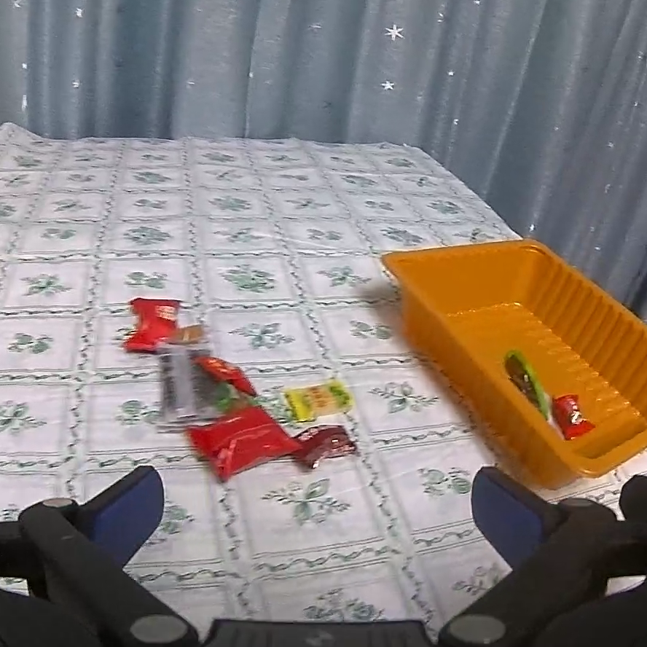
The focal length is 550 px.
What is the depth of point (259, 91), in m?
0.880
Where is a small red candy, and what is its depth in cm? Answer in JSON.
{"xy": [573, 416], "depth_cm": 41.9}
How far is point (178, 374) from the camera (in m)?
0.391
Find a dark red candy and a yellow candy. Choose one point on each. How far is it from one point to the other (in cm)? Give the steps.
Dark red candy: pixel (328, 444), depth ≈ 37.1 cm
Yellow candy: pixel (320, 400), depth ≈ 40.8 cm
Difference in the image plane ≈ 2.7 cm
Depth difference = 40.8 - 37.1 = 3.7 cm
Distance = sqrt(difference in the image plane^2 + depth difference^2) = sqrt(2.7^2 + 3.7^2) = 4.6 cm
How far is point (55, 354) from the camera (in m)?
0.415
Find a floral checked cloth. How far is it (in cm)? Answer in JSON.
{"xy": [55, 288], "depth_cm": 48.5}
